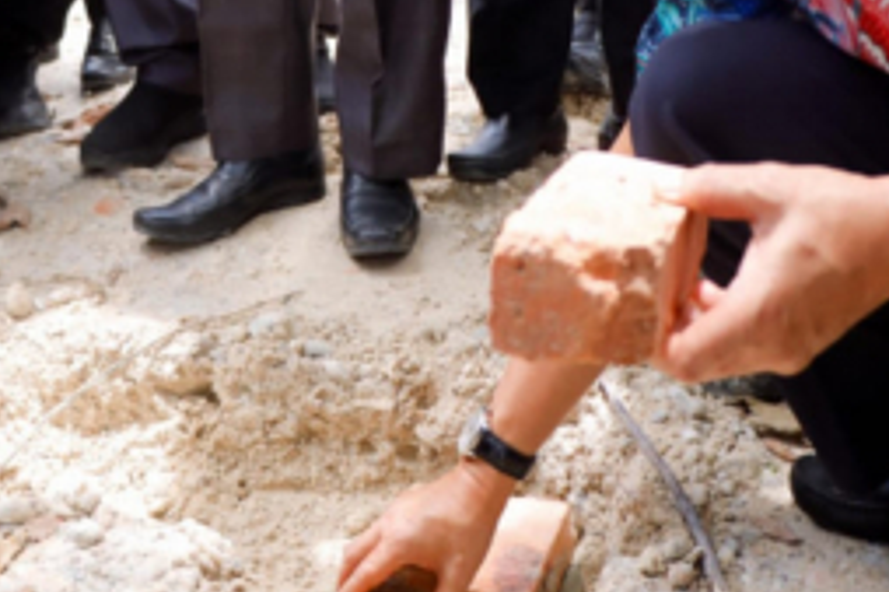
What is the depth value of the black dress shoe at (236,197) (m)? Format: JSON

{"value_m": 3.06}

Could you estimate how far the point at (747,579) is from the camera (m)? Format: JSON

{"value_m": 2.28}

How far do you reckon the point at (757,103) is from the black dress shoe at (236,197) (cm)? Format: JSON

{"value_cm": 114}

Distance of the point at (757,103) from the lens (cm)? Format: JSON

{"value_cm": 210}

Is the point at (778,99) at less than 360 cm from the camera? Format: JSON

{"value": true}

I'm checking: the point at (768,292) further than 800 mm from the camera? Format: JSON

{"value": true}

